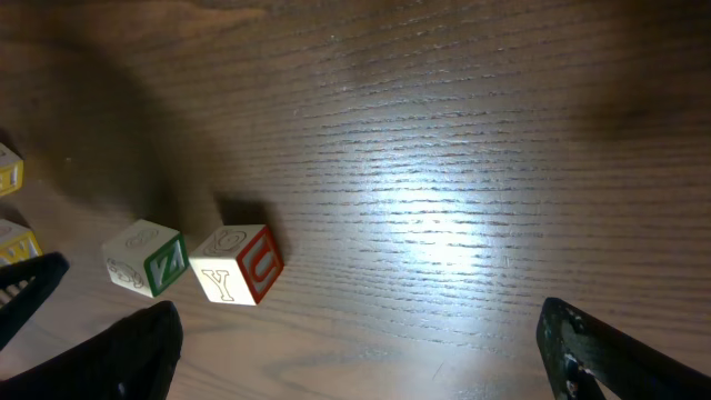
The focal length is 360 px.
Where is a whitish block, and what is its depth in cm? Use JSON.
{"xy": [236, 261], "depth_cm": 16.3}
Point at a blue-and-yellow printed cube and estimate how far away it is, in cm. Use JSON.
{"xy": [18, 242], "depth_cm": 26.7}
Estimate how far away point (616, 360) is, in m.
0.068
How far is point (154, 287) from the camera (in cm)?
18.4
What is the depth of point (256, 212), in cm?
18.5
